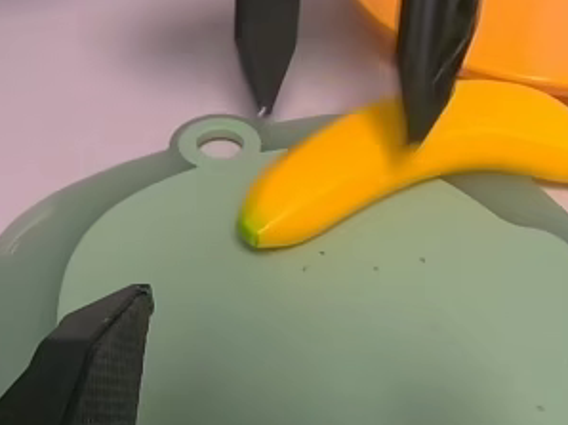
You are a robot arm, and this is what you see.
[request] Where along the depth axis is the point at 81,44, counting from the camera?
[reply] 14.5 inches
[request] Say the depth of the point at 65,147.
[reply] 12.3 inches
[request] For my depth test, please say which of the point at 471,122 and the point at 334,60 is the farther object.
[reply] the point at 334,60
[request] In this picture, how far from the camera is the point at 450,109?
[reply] 11.6 inches
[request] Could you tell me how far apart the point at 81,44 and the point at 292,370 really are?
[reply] 8.4 inches
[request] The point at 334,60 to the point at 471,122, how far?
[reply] 3.9 inches
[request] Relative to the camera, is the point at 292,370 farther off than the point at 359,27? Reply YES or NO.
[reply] NO
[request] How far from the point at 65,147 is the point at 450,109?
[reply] 6.2 inches
